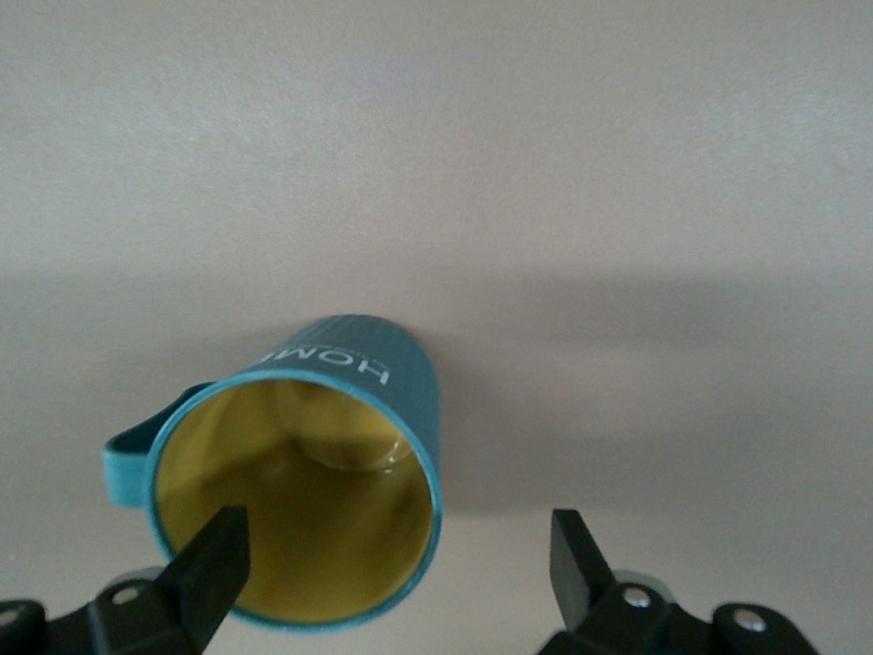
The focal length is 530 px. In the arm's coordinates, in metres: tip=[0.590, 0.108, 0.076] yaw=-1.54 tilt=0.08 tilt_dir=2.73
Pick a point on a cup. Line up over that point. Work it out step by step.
Cup: pixel (307, 471)
Spot straight below the gripper: (420, 427)
Gap right in the image ≈ -0.051 m
Gap up in the image ≈ -0.017 m
Image right, in the arm's axes = (cos(yaw), sin(yaw)) = (cos(-1.54), sin(-1.54)) = (0.031, -1.000)
Image up, in the arm's axes = (-sin(yaw), cos(yaw)) = (1.000, 0.031)
Move = gap right × image right + gap up × image up = -0.051 × (0.031, -1.000) + (-0.017) × (1.000, 0.031) = (-0.019, 0.050) m
New position = tip + move = (0.590, 0.108) + (-0.019, 0.050) = (0.571, 0.158) m
Distance to move = √((-0.019)² + 0.050²) = 0.053 m
Lined up already (within 0.02 m)? 0.053 ≥ 0.02, so no
